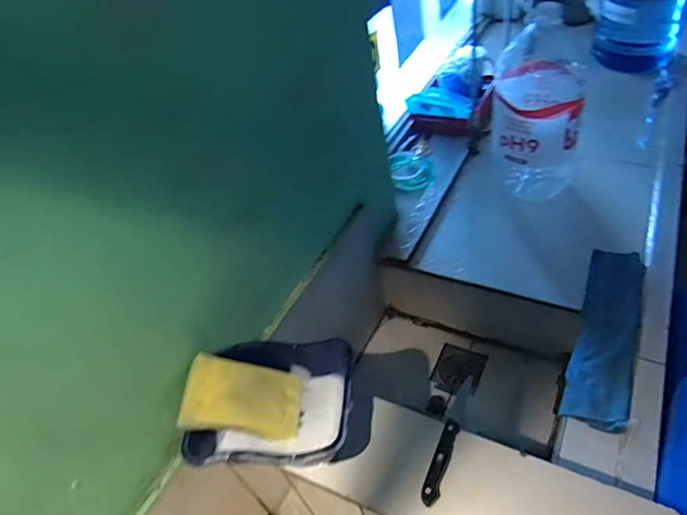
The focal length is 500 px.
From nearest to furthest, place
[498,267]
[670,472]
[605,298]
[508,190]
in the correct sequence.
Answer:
[670,472] → [605,298] → [498,267] → [508,190]

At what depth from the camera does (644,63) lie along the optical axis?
1536mm

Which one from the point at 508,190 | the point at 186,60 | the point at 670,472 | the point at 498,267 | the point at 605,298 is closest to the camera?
the point at 670,472

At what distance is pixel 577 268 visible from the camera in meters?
1.023

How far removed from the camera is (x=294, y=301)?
2.928ft

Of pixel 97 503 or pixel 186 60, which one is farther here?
pixel 186 60

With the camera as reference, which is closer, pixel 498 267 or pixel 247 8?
pixel 247 8

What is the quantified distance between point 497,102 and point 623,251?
0.434 meters

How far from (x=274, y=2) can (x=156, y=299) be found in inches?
20.27

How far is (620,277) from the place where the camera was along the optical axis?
0.984 m

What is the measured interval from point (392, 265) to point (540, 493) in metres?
0.634

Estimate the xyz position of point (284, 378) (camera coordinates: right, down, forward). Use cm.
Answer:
(-8.2, 17.2, 71.9)

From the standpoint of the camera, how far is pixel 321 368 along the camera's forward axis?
73.5cm

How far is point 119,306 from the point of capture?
0.759 meters

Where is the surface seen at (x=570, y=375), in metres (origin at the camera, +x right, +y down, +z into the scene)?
(0.411, 0.215, 0.857)

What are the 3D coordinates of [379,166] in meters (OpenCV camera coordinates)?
(0.086, -0.211, 1.152)

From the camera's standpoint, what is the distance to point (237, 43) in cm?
84.4

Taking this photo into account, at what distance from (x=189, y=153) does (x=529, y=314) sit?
72.4 centimetres

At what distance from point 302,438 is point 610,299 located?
67.2 cm

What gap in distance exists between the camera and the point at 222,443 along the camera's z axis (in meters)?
0.682

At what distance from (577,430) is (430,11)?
1291mm

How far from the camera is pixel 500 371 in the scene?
1128mm

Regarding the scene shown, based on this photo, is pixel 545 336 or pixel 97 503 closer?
pixel 97 503
